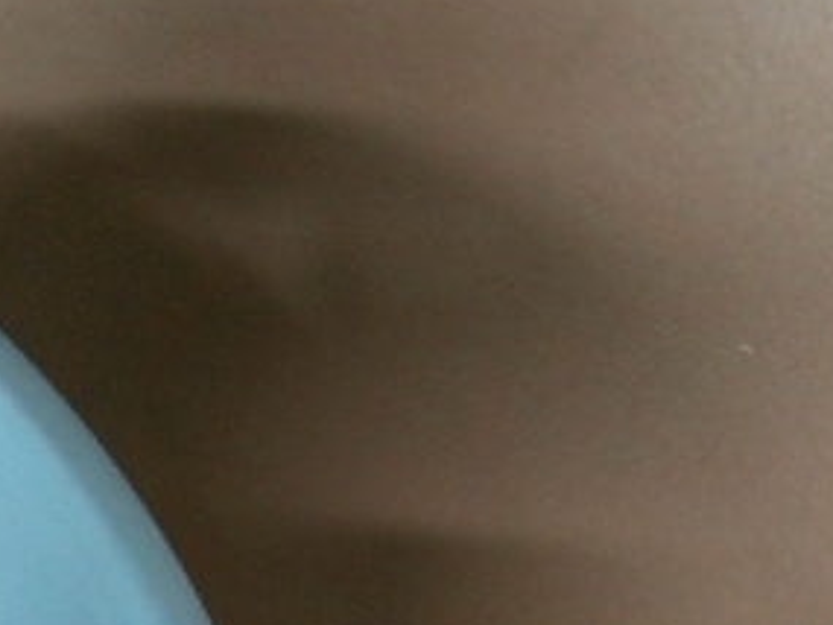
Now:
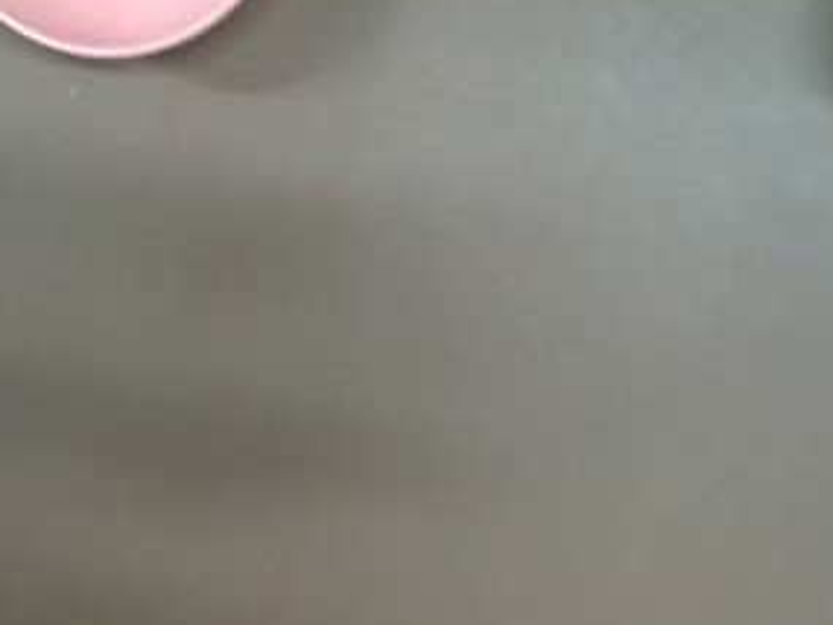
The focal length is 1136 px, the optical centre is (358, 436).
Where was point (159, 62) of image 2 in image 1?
out of view
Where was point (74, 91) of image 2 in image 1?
out of view
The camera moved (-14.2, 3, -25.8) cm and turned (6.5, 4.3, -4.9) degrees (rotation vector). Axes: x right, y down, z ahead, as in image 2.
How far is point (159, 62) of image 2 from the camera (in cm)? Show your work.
Match in image 1: out of view, so can't triangulate
Depth ≈ 44.8 cm
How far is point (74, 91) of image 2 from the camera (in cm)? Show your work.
Match in image 1: out of view, so can't triangulate
Depth ≈ 45.5 cm
